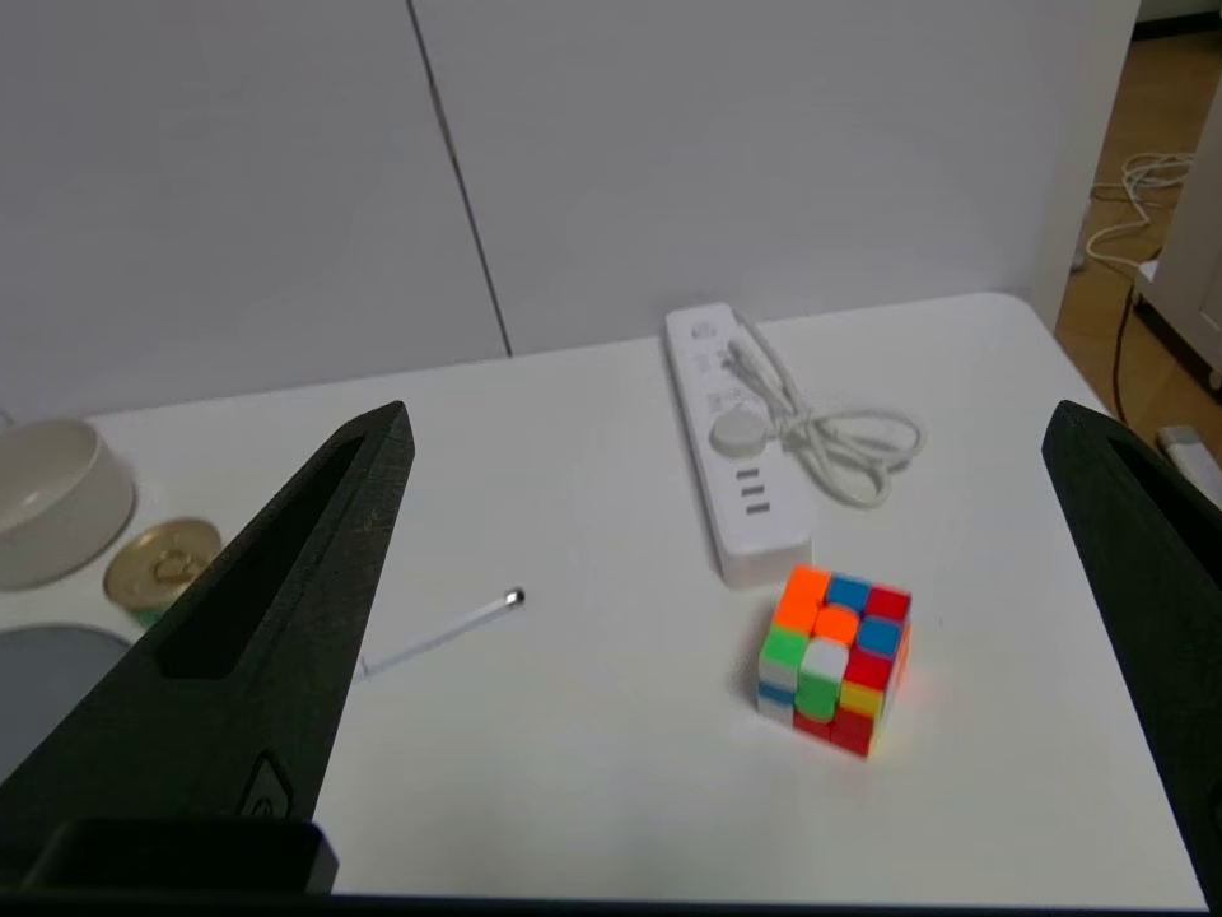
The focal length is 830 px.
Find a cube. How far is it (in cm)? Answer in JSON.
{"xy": [831, 666], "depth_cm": 36.2}
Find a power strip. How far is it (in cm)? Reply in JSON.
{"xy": [758, 494], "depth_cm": 48.5}
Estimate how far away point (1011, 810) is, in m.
0.363
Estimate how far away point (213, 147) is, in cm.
50.0
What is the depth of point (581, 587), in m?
0.485
